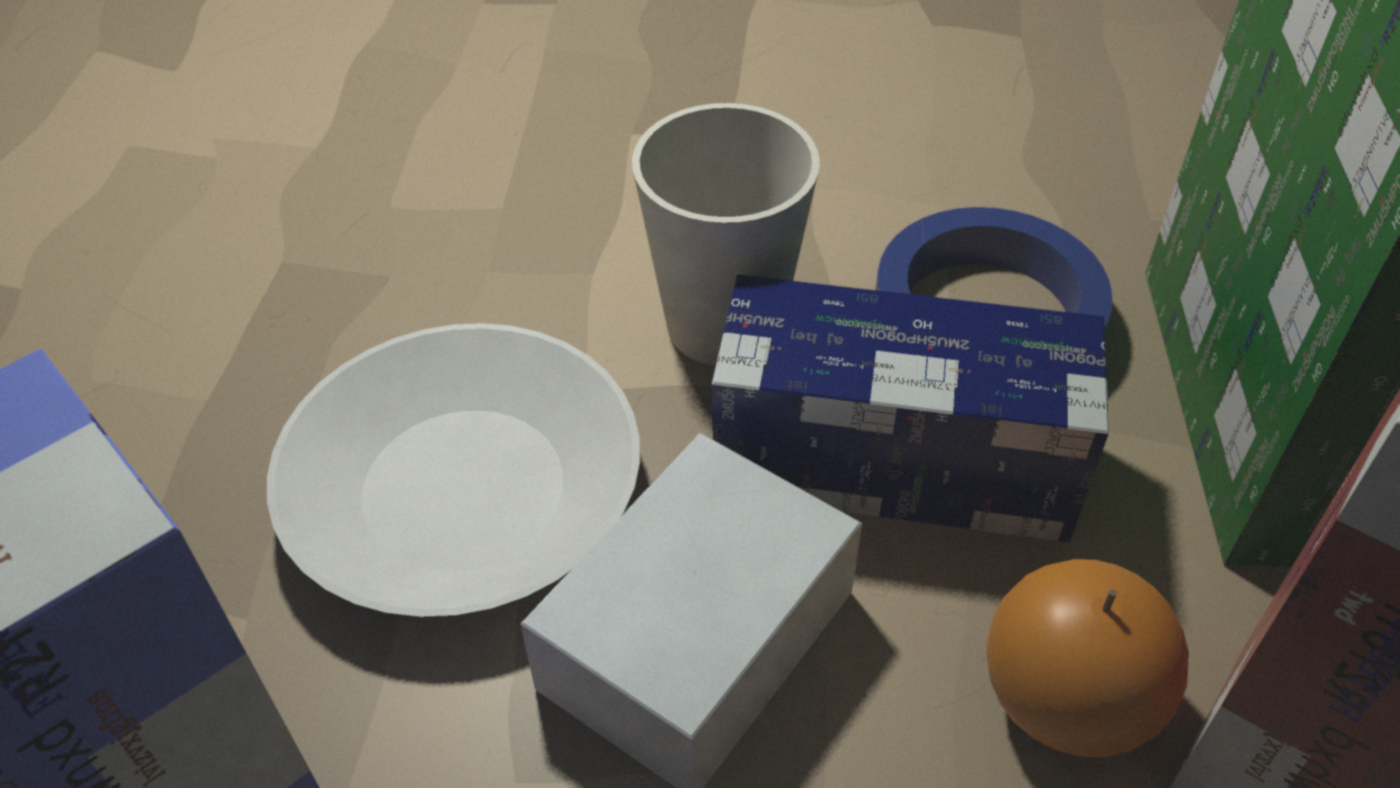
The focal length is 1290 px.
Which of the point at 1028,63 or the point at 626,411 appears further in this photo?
the point at 1028,63

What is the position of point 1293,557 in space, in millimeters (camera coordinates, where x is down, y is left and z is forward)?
(62, -227, 493)

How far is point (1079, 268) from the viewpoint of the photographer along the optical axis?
574mm

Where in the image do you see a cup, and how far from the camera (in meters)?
(721,182), 0.564 meters

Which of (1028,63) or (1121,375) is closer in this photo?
(1121,375)

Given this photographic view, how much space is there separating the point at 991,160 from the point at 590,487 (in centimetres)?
29.0

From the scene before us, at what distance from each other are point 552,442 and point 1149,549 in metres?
0.243

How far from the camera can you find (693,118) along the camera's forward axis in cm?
54.0

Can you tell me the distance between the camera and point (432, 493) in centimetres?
52.1

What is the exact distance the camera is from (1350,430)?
0.435 meters

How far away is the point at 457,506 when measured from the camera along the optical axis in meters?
0.516

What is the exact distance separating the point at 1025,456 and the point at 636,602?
153 millimetres

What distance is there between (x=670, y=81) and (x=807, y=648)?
1.179ft

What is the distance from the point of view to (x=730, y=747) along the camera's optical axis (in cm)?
44.7

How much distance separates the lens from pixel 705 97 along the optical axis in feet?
2.296

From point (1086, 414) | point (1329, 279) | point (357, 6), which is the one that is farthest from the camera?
point (357, 6)

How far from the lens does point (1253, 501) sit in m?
0.471

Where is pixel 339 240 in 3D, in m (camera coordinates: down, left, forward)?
(-0.075, 0.175, 0.627)
